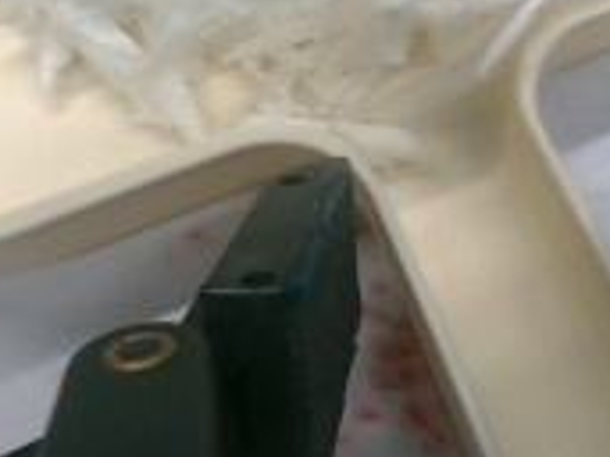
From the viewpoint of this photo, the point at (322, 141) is 11.0cm away.
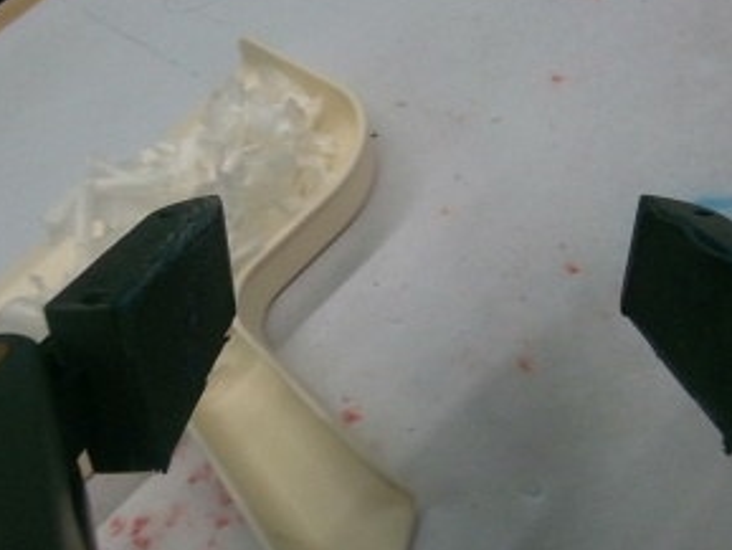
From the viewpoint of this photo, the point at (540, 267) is 14.5cm away.
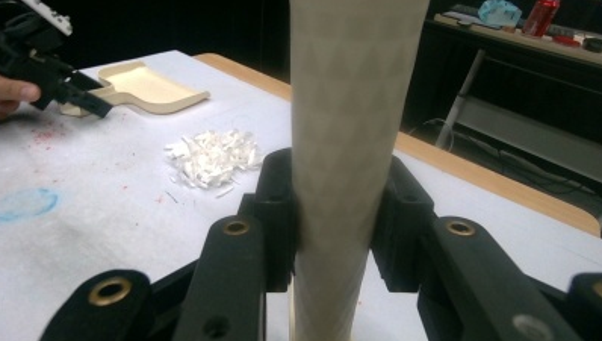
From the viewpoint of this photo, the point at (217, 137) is 44.1cm away.
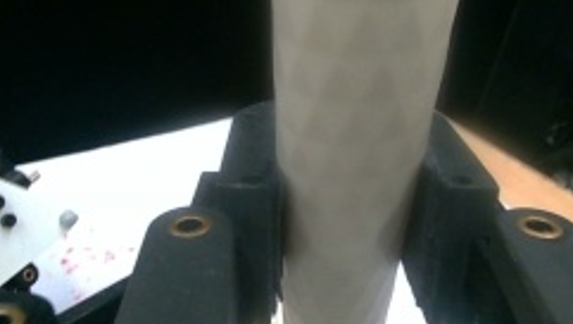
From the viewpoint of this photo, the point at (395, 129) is 7.2cm away.
